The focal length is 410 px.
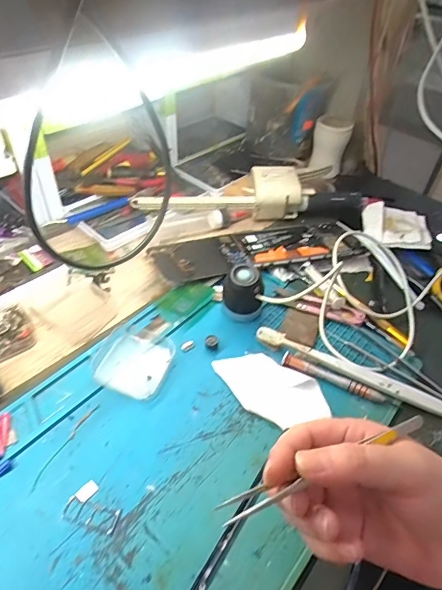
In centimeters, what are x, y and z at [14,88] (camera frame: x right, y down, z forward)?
(-27.2, -27.3, 54.1)

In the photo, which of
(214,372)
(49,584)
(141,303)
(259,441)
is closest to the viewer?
(49,584)

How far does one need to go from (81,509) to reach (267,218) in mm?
405

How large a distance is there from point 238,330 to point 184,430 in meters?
0.12

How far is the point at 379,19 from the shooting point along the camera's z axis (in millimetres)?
461

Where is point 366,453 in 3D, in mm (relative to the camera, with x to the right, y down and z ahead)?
(75, 82, 212)

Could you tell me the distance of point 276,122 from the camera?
2.053 ft

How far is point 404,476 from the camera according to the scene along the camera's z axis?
20.9cm

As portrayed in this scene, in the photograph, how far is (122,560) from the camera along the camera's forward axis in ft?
0.89

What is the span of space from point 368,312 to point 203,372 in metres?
0.19

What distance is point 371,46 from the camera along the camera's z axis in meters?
0.49

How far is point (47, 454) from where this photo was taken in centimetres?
31.7

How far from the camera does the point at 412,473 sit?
20.9cm

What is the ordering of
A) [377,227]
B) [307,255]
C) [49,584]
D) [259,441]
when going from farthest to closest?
[377,227]
[307,255]
[259,441]
[49,584]

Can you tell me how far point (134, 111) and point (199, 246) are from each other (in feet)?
0.83

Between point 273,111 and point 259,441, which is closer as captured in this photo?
point 259,441

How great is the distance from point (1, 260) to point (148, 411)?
264 mm

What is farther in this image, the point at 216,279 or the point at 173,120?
the point at 173,120

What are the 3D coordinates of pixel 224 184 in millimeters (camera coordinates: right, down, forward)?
(5, -167, 621)

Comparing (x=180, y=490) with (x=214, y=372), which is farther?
(x=214, y=372)

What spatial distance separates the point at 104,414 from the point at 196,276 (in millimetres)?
177

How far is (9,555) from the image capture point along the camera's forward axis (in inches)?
10.56

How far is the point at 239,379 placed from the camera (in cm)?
37.1
